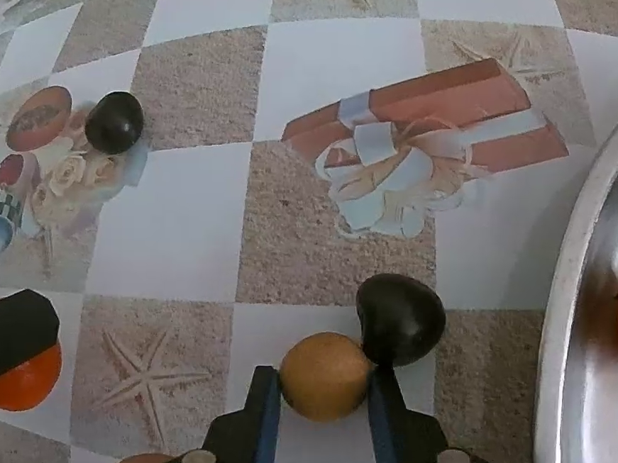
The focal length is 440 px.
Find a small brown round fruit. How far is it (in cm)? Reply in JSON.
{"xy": [326, 367], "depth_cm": 11.4}
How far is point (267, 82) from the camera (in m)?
0.166
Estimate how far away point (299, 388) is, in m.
0.115
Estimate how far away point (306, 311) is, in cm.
14.2
